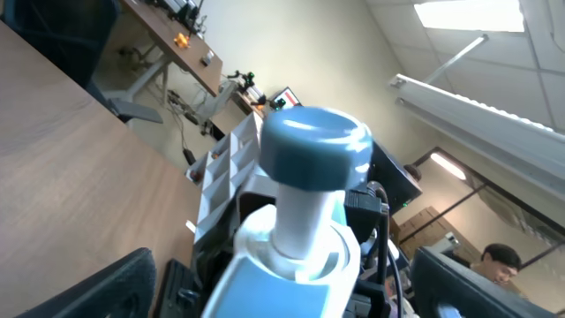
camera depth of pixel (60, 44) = 887 mm.
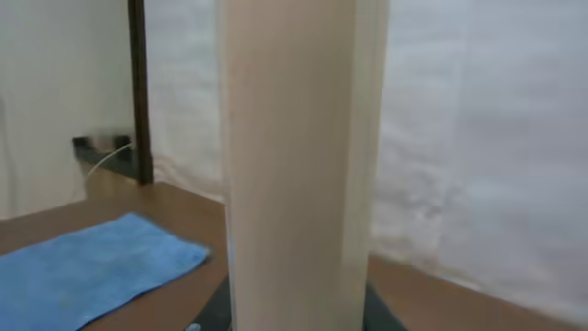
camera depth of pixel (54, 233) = 627 mm.
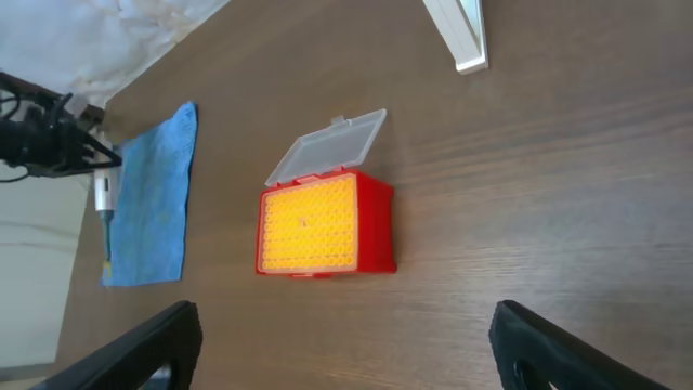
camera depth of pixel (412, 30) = 361 mm.
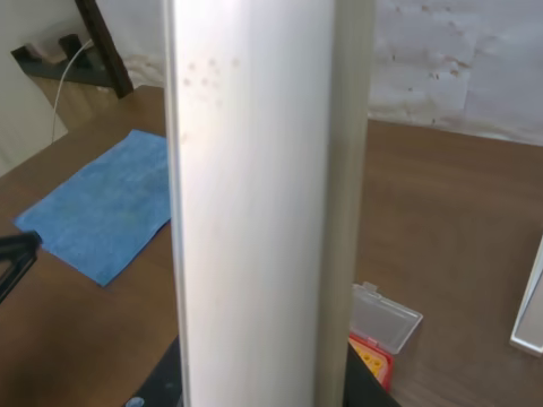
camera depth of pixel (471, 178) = 517 mm.
